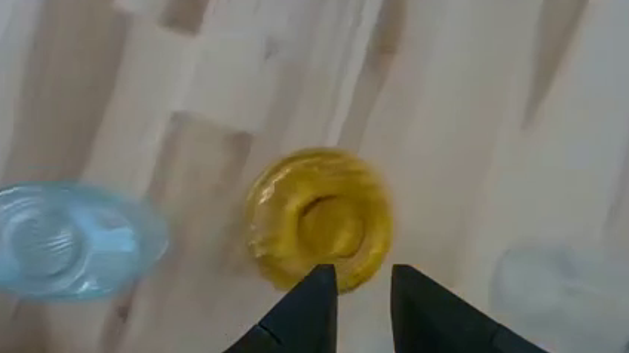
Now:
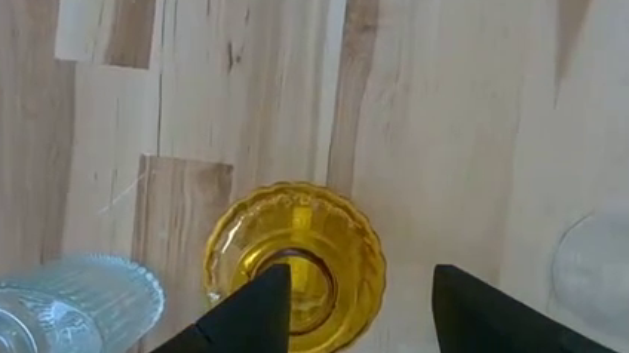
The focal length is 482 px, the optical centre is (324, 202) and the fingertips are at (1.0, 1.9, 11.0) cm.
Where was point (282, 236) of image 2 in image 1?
[312, 194]
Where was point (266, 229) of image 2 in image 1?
[298, 187]
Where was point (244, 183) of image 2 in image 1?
[261, 154]
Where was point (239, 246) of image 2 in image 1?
[275, 199]
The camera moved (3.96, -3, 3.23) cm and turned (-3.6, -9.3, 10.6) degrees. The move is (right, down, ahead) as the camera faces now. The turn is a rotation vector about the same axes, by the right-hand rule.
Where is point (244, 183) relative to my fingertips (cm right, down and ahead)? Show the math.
In image 1: (261, 154)
Lens distortion: small
Without the rotation = (261, 154) rotated by (3.6, 9.3, -10.6) degrees = (328, 129)
Shift in x = 328 − 244 = 84 px
Pixels from centre = 328 − 324 = 4 px
Depth = (focal length × move right − pixels from centre × move ahead) ÷ shift = (482 × 3.96 − 4 × 3.23) ÷ 84 = (1908.72 − 12.92) ÷ 84 = 1895.8 ÷ 84 = 22.6 cm
Right of the camera = (x − centre x) × depth ÷ focal length = (244 − 324) × 22.6 ÷ 482 = -3.8 cm
Down from the camera = (y − centre y) × depth ÷ focal length = (183 − 202) × 22.6 ÷ 482 = -0.9 cm
From the fingertips = (right, down, depth) − fingertips = (-3.8, -0.9, 22.6) − (1.0, 1.9, 11.0) = (-4.8, -2.8, 11.6) cm
Is that point where the fingertips would close? no
